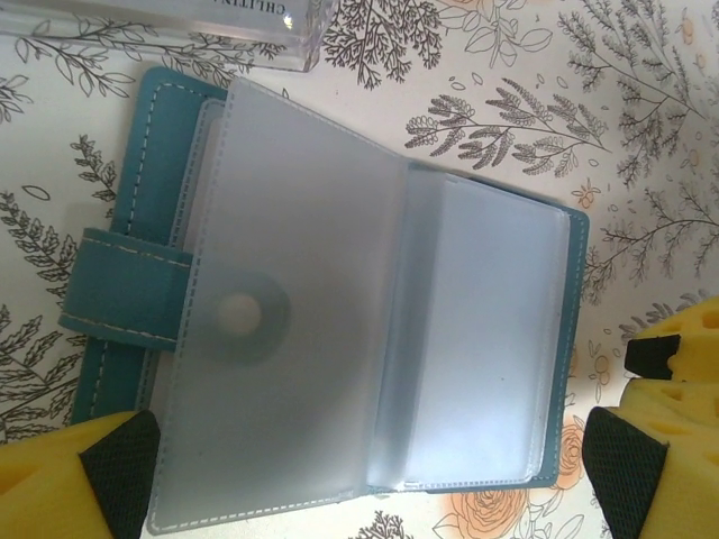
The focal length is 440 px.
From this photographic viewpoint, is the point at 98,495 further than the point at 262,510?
No

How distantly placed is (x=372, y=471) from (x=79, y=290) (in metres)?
0.089

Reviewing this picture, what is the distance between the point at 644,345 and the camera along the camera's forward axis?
0.501 ft

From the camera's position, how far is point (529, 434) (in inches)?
5.93

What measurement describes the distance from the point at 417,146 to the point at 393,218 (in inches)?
1.23

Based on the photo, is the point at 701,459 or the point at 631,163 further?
the point at 631,163

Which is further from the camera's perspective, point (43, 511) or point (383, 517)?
point (383, 517)

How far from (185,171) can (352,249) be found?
4.7 centimetres

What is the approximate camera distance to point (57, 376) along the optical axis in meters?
0.097

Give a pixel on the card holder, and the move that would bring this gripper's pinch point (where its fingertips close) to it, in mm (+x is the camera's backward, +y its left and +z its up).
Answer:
(371, 303), offset (-30, 0, 25)

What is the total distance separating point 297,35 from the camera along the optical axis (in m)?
0.116

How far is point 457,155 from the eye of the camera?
153mm

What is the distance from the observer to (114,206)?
0.337ft

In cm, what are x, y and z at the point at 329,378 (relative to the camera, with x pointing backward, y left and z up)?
(-11.5, 0.9, -2.9)

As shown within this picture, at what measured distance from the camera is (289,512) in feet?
0.399

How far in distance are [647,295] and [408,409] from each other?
148mm

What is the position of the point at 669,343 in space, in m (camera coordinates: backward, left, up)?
(-0.148, -0.105, -0.025)

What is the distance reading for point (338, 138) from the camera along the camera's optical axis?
120 mm
